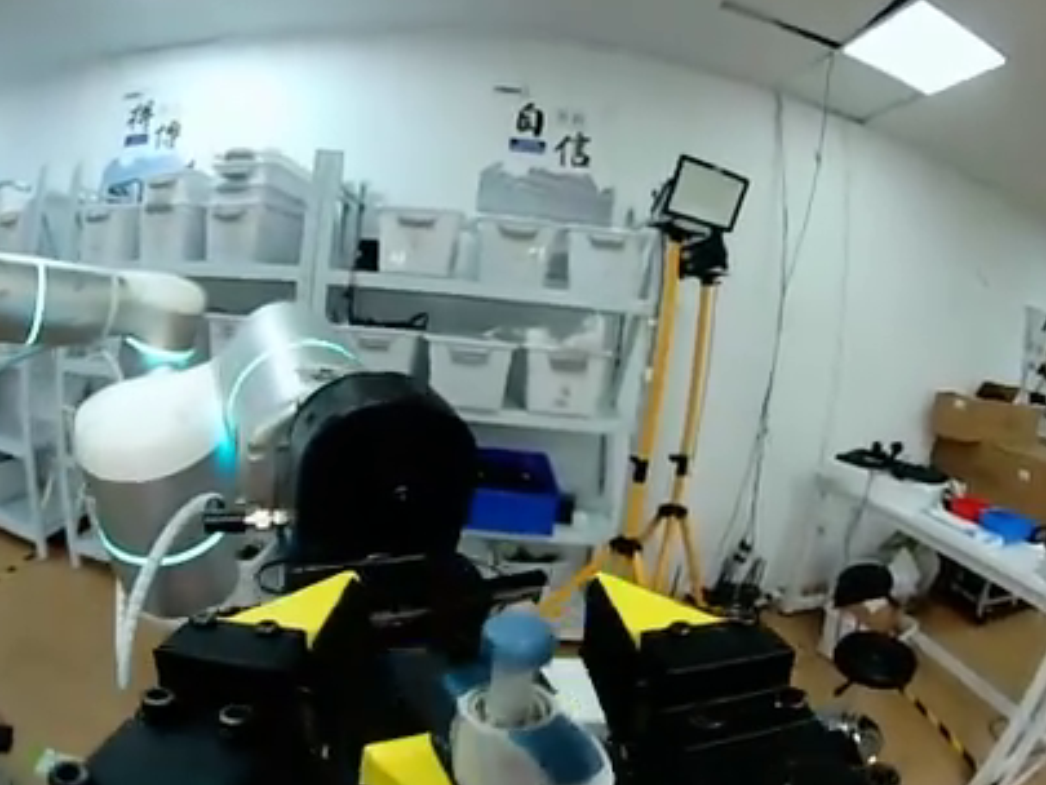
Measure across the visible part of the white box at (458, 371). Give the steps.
True span ≈ 24.9 cm
Opposite edges: (429, 369), (506, 376)
Span in pixels = sqrt((506 - 429)^2 + (376 - 369)^2) = 77 px
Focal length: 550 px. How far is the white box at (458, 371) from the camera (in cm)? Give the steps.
Distance = focal length * true span / span in pixels = 550 * 24.9 / 77 = 177.9 cm
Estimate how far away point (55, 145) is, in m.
2.187
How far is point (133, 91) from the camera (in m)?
2.183
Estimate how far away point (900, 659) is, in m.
1.201
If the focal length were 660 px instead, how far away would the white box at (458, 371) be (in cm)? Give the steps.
Distance = focal length * true span / span in pixels = 660 * 24.9 / 77 = 213.4 cm
